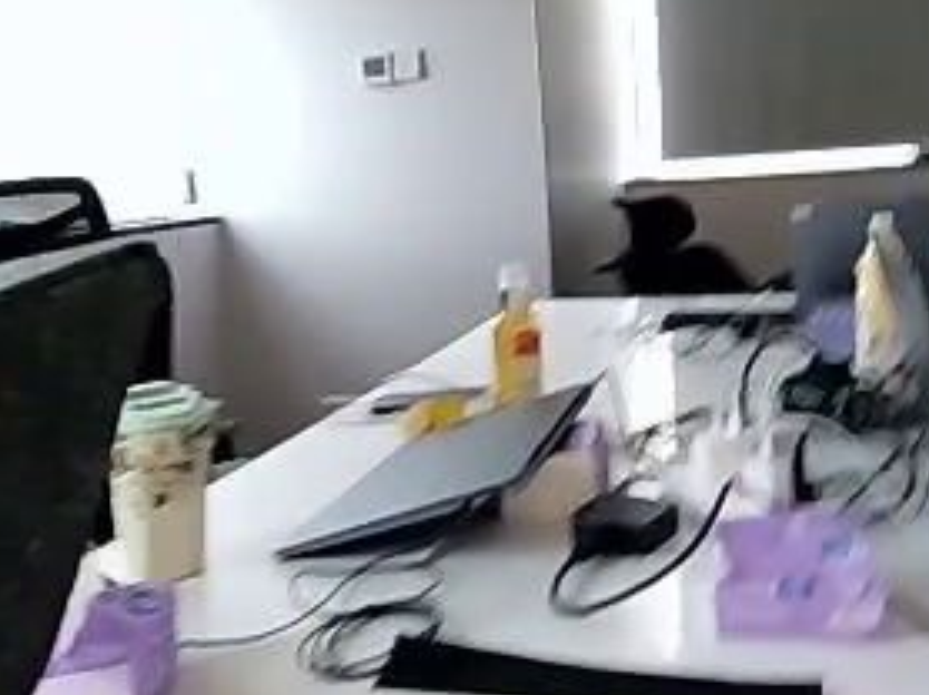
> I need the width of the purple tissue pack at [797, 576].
It measures about 4.1 in.
